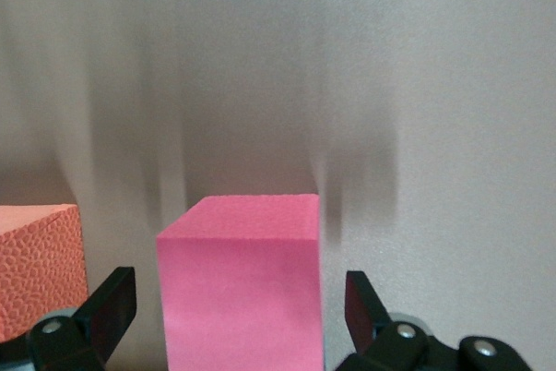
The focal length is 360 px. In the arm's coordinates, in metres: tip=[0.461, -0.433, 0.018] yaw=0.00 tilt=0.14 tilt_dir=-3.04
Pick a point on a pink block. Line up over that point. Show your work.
Pink block: at (239, 256)
Spot straight below the gripper: (241, 288)
Offset right in the picture ≈ 0.009 m
Offset up in the picture ≈ 0.032 m
Picture right, in the arm's axes = (cos(yaw), sin(yaw)) = (cos(0.00), sin(0.00)) = (1.000, 0.000)
Picture up, in the arm's axes = (-sin(yaw), cos(yaw)) = (0.000, 1.000)
Move = offset right × picture right + offset up × picture up = 0.009 × (1.000, 0.000) + 0.032 × (0.000, 1.000) = (0.009, 0.032) m
Target = tip + move = (0.461, -0.433) + (0.009, 0.032) = (0.470, -0.401) m
Length of the move = √(0.009² + 0.032²) = 0.033 m
Already lined up (within 0.02 m)? 0.033 ≥ 0.02, so no
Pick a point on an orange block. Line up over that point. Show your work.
Orange block: at (26, 273)
Spot straight below the gripper: (241, 288)
Offset right in the picture ≈ -0.098 m
Offset up in the picture ≈ 0.010 m
Picture right, in the arm's axes = (cos(yaw), sin(yaw)) = (cos(0.00), sin(0.00)) = (1.000, 0.000)
Picture up, in the arm's axes = (-sin(yaw), cos(yaw)) = (0.000, 1.000)
Move = offset right × picture right + offset up × picture up = -0.098 × (1.000, 0.000) + 0.010 × (0.000, 1.000) = (-0.098, 0.010) m
Target = tip + move = (0.461, -0.433) + (-0.098, 0.010) = (0.363, -0.423) m
Length of the move = √((-0.098)² + 0.010²) = 0.099 m
Already lined up (within 0.02 m)? 0.099 ≥ 0.02, so no
